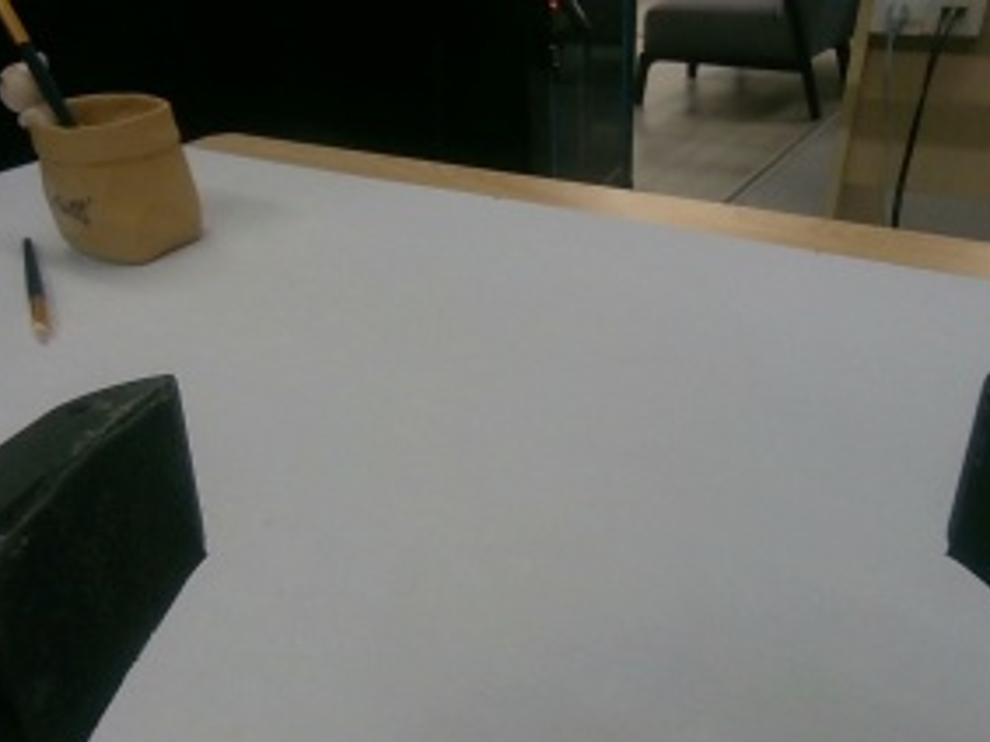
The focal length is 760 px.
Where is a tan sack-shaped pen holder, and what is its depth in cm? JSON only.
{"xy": [117, 173], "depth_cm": 40.4}
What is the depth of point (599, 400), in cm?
29.6
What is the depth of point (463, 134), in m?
1.514
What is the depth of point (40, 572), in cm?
6.3
